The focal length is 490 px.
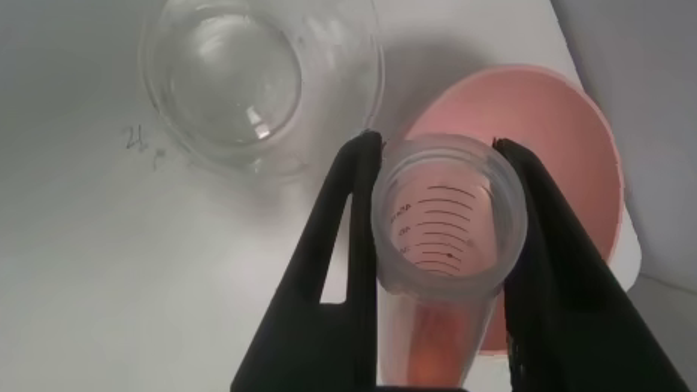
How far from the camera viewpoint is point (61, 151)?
238 mm

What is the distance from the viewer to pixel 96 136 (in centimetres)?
24.2

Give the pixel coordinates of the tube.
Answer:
(442, 237)

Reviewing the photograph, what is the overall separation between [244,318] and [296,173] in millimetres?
85

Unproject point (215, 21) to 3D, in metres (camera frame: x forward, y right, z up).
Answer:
(0.250, -0.067, 0.089)

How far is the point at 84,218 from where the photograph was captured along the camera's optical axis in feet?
0.806

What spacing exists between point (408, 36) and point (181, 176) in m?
0.151

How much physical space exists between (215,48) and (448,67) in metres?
0.138

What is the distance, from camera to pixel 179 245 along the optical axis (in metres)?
0.262

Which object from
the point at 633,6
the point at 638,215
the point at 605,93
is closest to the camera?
the point at 633,6

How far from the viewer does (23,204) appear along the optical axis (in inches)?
9.32

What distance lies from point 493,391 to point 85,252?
278 millimetres

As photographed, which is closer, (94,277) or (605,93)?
(94,277)

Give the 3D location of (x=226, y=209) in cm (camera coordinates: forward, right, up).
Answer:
(26.6, -6.4, -0.7)

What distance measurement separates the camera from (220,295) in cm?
27.3

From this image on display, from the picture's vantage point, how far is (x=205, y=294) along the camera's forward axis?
0.270 metres

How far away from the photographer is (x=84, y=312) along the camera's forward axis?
0.252 m

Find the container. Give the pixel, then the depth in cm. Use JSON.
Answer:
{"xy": [257, 51], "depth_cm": 25.9}

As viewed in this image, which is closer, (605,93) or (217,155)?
(217,155)
